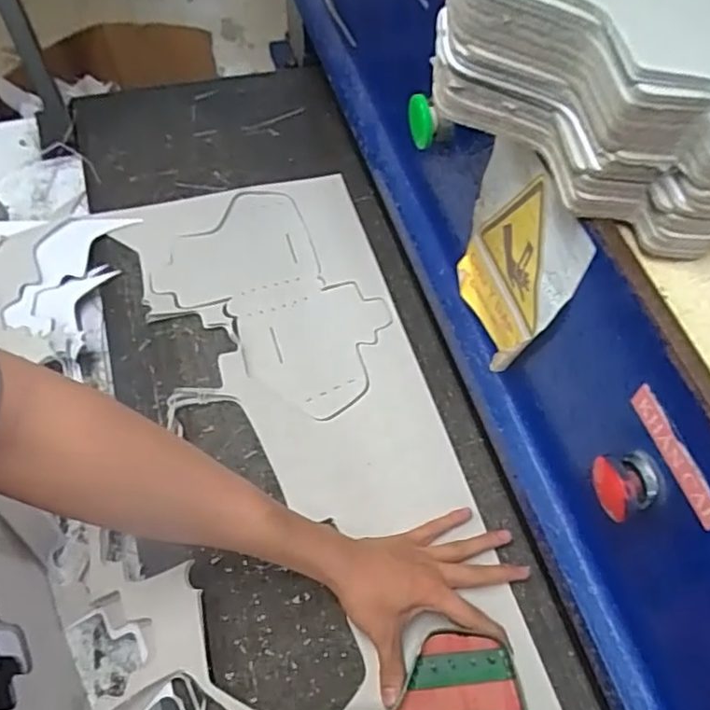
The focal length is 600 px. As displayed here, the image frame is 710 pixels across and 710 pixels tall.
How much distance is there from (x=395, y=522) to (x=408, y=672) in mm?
134

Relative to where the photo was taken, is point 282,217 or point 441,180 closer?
point 441,180

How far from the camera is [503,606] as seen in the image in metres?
0.518

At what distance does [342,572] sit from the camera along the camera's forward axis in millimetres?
466

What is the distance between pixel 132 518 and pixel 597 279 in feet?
1.086

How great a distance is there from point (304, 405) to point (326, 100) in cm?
49.2

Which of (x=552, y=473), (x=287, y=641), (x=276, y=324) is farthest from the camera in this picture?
(x=276, y=324)

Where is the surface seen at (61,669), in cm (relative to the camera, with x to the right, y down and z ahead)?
(-24.5, 26.5, 51.3)

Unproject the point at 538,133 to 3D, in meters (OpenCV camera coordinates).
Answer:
(0.106, -0.126, 0.351)

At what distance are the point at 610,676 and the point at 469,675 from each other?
0.405ft

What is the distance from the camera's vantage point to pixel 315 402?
24.98 inches

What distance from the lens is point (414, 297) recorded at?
0.725 m

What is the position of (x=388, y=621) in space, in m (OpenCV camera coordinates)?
(0.027, 0.218, 0.476)

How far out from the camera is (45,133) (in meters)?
0.878

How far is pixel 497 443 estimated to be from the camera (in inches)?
19.17

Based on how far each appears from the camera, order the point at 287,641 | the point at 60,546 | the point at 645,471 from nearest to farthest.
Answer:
the point at 645,471
the point at 287,641
the point at 60,546

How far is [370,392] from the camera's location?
64.2 cm

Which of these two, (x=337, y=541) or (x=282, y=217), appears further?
(x=282, y=217)

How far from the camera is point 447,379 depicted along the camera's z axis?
25.98 inches

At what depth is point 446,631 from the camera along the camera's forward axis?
47.7cm

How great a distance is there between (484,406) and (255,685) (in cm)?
30.1
